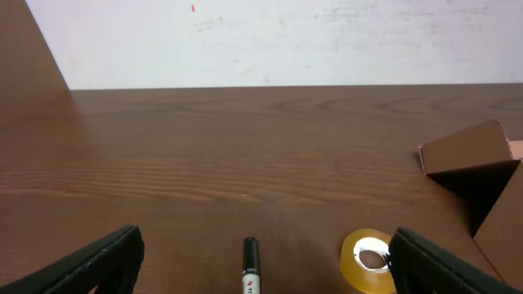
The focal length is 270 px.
Q: Printed on a clear overhead transparency and flipped over, which side of the tape roll at x=371, y=280 would the black-capped marker at x=251, y=247 show up on, right or left?
[A] left
[B] right
A: [B]
Q: If the image were flipped only top to bottom, which side of the black-capped marker at x=251, y=247 would the tape roll at x=371, y=280 be on, right or left?
[A] left
[B] right
A: [B]
